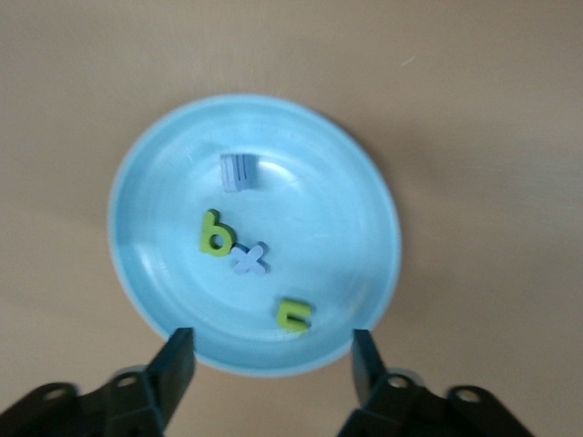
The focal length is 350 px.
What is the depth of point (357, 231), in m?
0.241
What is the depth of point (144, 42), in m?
0.230
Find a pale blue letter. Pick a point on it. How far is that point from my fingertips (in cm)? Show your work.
Where the fingertips would meet: pixel (272, 355), depth ≈ 16.4 cm
Pale blue letter: pixel (239, 170), depth ≈ 23.5 cm
Forward = object depth - fingertip depth = 23.5 - 16.4 = 7.1 cm
Right of the fingertips ≈ -2.6 cm
Down from the fingertips ≈ -9.7 cm
Total distance = √(forward² + right² + down²) = √(7.1² + (-2.6)² + (-9.7)²) = 12.3 cm
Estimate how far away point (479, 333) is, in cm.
25.8
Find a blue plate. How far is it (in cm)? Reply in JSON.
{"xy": [146, 300], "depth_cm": 26.2}
